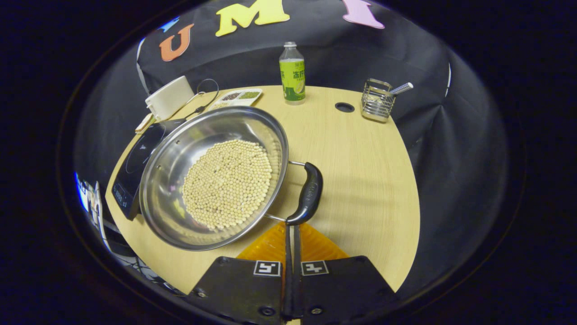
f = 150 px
Tell me the distance between the camera and the point at (181, 120). Roughly is fine.
Answer:
31 centimeters.
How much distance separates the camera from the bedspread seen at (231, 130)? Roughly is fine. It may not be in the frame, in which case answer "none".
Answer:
none
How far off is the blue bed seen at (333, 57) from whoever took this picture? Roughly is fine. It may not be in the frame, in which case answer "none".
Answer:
none
Give a pixel on the tabletop, and its distance along the optical axis in cm. It may not be in the frame, in which case answer "none".
Answer:
(360, 180), 22 centimeters
